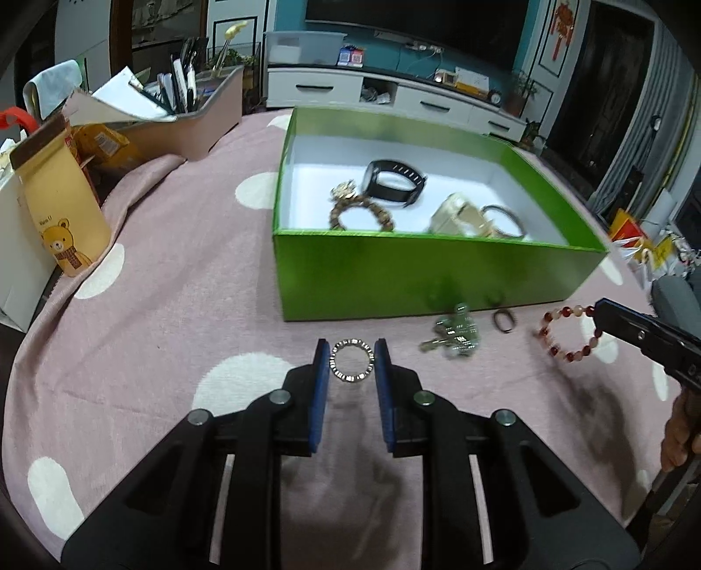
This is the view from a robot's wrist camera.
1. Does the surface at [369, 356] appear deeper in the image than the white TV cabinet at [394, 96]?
No
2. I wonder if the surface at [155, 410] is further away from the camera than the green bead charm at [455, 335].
No
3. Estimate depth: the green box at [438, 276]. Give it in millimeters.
Approx. 146 mm
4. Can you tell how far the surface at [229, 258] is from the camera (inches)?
Approx. 7.5 in
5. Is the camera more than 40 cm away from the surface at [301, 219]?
No
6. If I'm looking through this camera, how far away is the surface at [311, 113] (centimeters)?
Approx. 24.1 cm
